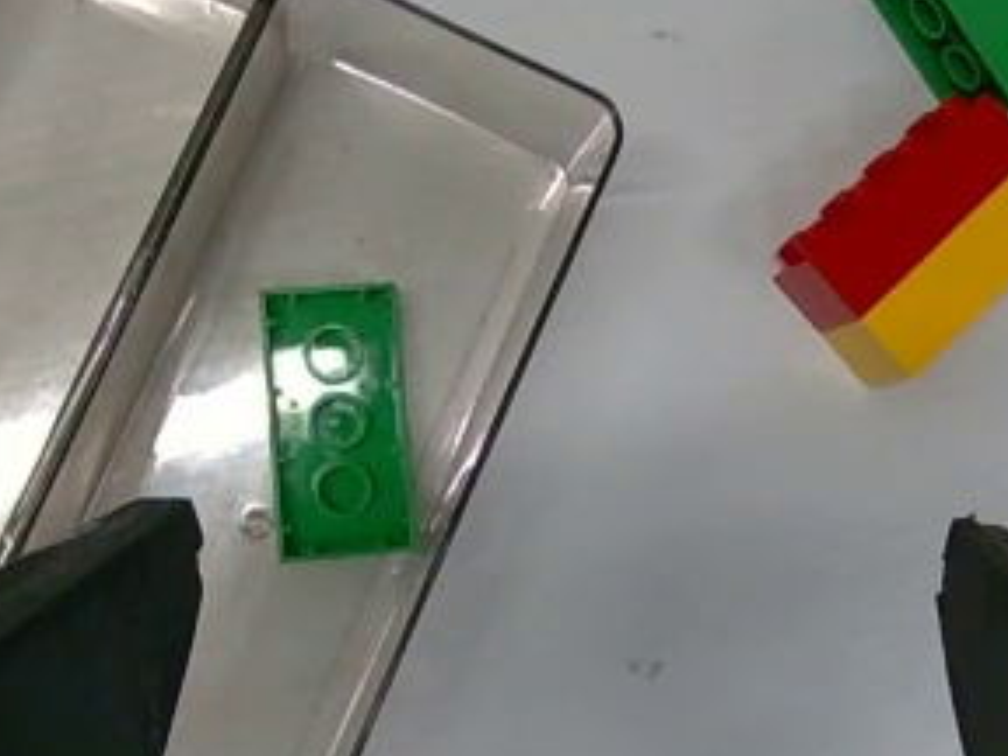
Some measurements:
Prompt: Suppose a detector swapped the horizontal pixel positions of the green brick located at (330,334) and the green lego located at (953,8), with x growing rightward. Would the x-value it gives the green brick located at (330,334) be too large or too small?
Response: too large

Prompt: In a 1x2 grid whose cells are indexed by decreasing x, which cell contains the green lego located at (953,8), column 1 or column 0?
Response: column 0

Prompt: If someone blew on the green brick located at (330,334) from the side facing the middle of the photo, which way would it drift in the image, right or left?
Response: left

